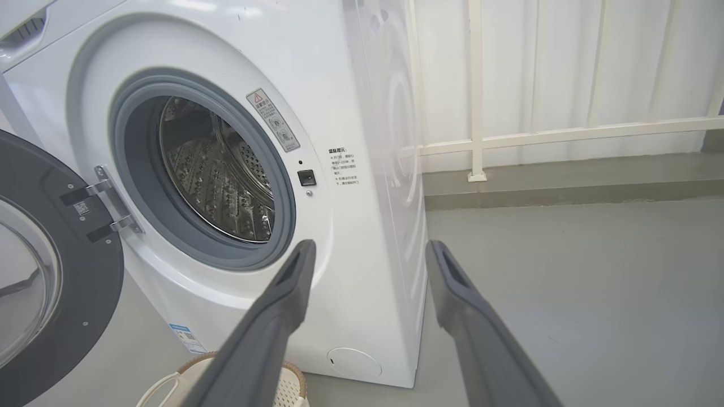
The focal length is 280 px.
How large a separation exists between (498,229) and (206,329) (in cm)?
87.4

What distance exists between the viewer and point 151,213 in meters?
0.472

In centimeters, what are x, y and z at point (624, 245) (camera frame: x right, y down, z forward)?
(72.6, 12.1, 72.5)

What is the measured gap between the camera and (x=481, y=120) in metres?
0.969

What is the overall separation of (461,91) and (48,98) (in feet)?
3.427

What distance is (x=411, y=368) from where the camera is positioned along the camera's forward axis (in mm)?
467

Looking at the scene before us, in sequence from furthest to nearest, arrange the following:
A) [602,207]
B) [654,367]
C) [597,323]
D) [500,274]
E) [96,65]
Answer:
1. [602,207]
2. [500,274]
3. [597,323]
4. [654,367]
5. [96,65]

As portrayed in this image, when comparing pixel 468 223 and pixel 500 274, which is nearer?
pixel 500 274

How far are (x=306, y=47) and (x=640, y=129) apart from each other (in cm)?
111.4

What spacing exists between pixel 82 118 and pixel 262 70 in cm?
34.6

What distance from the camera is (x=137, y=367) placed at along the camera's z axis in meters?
0.688

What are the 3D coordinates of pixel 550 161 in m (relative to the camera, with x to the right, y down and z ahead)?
(0.782, -0.159, 1.109)

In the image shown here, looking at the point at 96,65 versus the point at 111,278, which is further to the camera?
the point at 111,278

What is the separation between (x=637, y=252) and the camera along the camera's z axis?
693mm

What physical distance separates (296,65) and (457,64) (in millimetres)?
849

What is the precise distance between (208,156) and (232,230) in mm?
205

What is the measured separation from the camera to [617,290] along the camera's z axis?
607mm

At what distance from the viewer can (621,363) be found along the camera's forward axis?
0.470m

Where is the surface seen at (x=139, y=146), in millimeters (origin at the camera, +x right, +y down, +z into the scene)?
(-350, -87, 439)

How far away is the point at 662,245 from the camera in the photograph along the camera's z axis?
69.2 cm

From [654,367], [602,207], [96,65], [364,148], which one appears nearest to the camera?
[364,148]

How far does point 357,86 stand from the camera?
10.70 inches

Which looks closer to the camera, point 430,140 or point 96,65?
point 96,65
